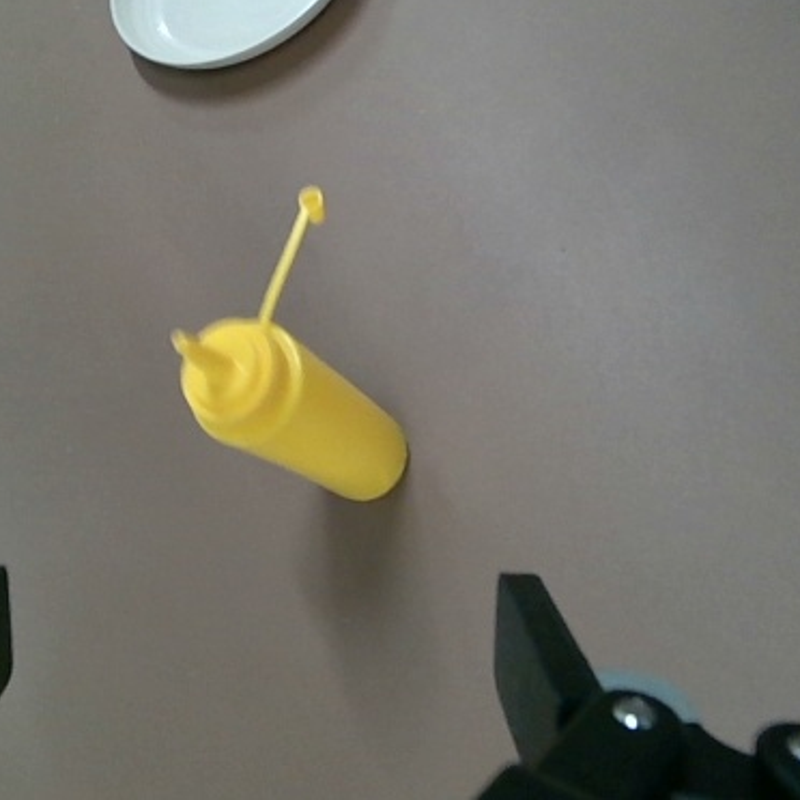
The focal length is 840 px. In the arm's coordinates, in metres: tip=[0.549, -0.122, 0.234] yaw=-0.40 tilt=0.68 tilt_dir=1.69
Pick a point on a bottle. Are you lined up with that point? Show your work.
Bottle: at (263, 396)
Where the gripper would land if lowered vertically: (493, 643)
Offset right in the image ≈ -0.046 m
Offset up in the image ≈ 0.077 m
Image right, in the arm's axes = (cos(yaw), sin(yaw)) = (cos(-0.40), sin(-0.40)) = (0.921, -0.389)
Image up, in the arm's axes = (-sin(yaw), cos(yaw)) = (0.389, 0.921)
Move = offset right × image right + offset up × image up = -0.046 × (0.921, -0.389) + 0.077 × (0.389, 0.921) = (-0.012, 0.089) m
Target = tip + move = (0.549, -0.122) + (-0.012, 0.089) = (0.537, -0.033) m
Distance to move = √((-0.012)² + 0.089²) = 0.090 m
Lined up (within 0.02 m)? 0.090 ≥ 0.02, so no
